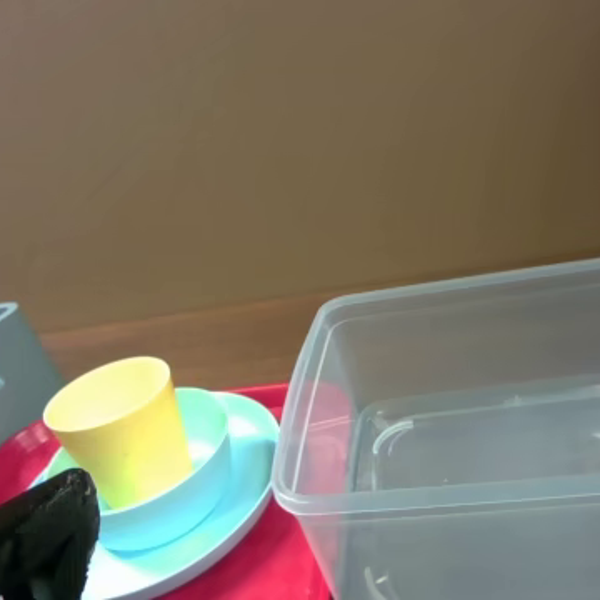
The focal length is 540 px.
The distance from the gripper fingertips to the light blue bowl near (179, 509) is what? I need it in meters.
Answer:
0.260 m
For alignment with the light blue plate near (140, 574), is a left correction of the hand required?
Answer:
yes
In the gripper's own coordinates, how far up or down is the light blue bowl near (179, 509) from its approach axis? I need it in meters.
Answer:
0.173 m down
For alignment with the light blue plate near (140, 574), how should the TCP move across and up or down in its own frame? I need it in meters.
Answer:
0.126 m left, 0.204 m down
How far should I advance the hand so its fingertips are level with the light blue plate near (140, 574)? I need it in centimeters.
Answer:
14.5 cm
